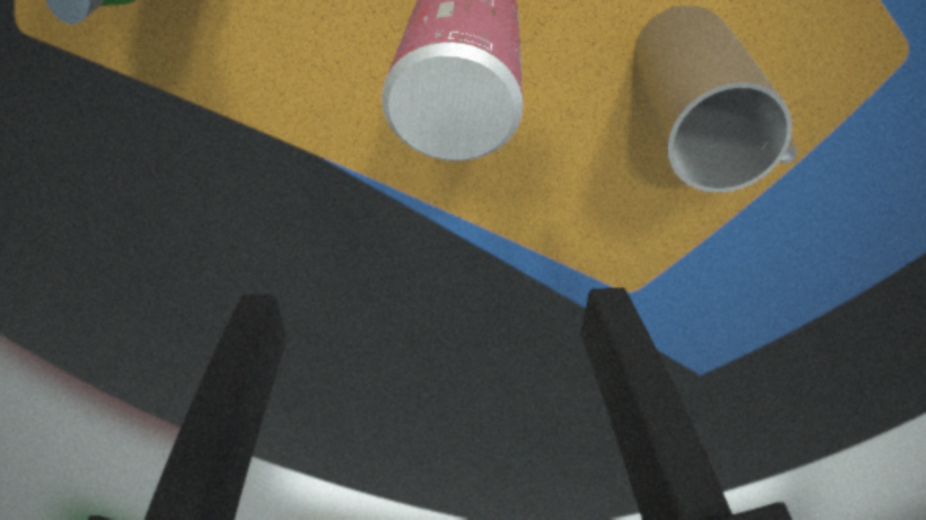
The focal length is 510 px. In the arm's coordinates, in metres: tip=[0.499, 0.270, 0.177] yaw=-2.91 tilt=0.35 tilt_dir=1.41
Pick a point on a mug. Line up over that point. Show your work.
Mug: pixel (725, 121)
Spot straight below the gripper: (461, 117)
Error right in the image: about 0.172 m
Error up in the image: about -0.036 m
Image right, in the arm's axes = (cos(yaw), sin(yaw)) = (cos(-2.91), sin(-2.91)) = (-0.973, -0.230)
Image up, in the arm's axes = (-sin(yaw), cos(yaw)) = (0.230, -0.973)
Move = error right * image right + error up * image up = 0.172 * (-0.973, -0.230) + (-0.036) * (0.230, -0.973) = (-0.176, -0.005) m
Target = tip + move = (0.499, 0.270) + (-0.176, -0.005) = (0.323, 0.265) m
Length of the move = sqrt((-0.176)^2 + (-0.005)^2) = 0.176 m
Lined up already (within 0.02 m)? 0.176 >= 0.02, so no
